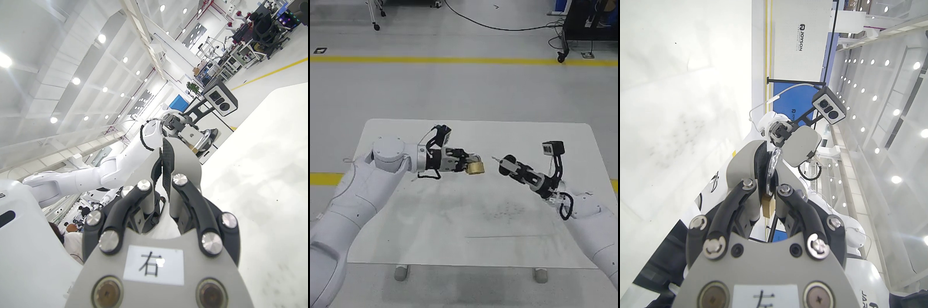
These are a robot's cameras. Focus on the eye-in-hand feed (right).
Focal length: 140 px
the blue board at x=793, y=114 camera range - 11 feet.
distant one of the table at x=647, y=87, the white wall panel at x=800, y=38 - The white wall panel.
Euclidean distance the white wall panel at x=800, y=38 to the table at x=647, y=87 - 10 feet.
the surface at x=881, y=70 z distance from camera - 28 feet.
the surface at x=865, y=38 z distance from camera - 29 feet.
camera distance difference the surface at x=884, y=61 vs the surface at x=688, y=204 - 26 feet.
